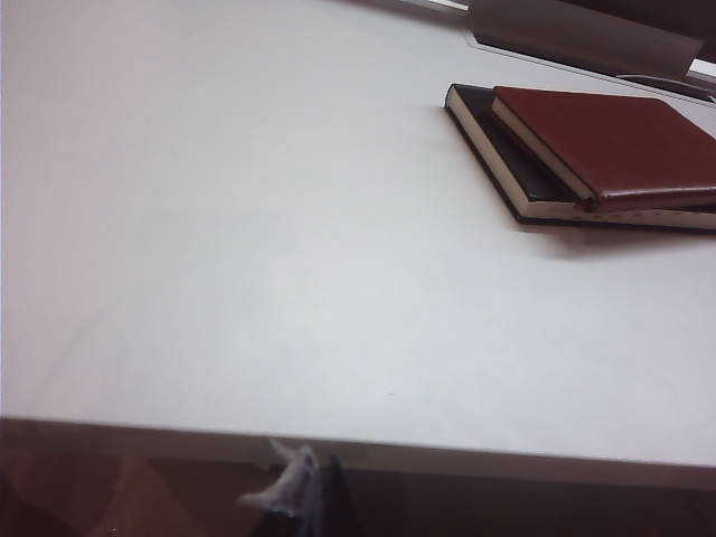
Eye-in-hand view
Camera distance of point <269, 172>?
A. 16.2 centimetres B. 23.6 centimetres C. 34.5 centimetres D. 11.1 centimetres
C. 34.5 centimetres
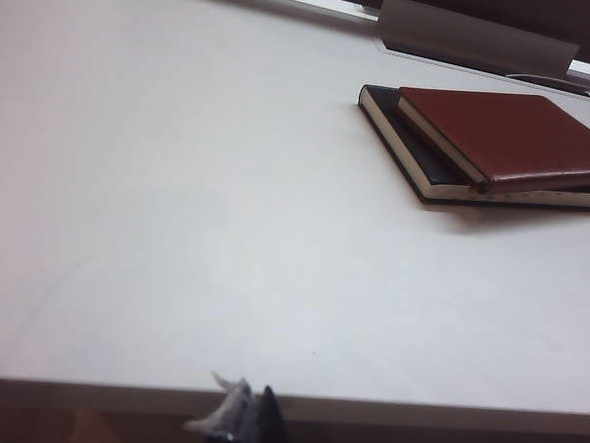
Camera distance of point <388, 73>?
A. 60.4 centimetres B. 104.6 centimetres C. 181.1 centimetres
A. 60.4 centimetres
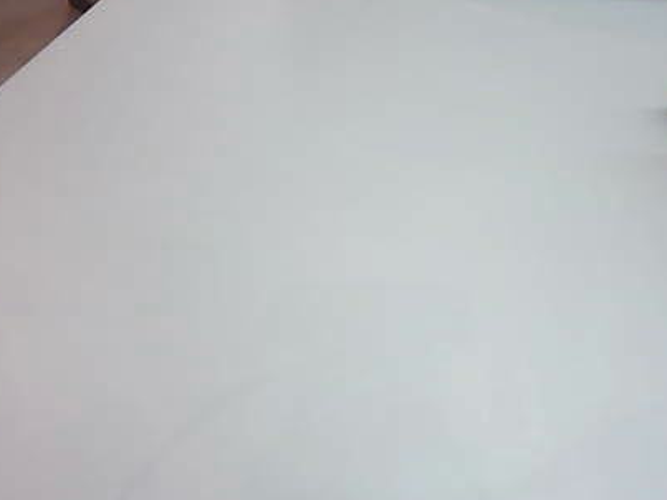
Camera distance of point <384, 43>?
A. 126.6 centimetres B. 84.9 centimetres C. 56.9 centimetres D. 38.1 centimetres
C. 56.9 centimetres
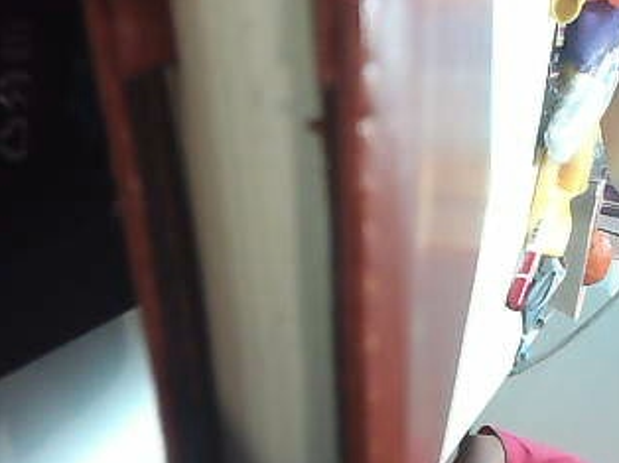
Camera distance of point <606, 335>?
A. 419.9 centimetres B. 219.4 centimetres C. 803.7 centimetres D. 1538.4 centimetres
A. 419.9 centimetres
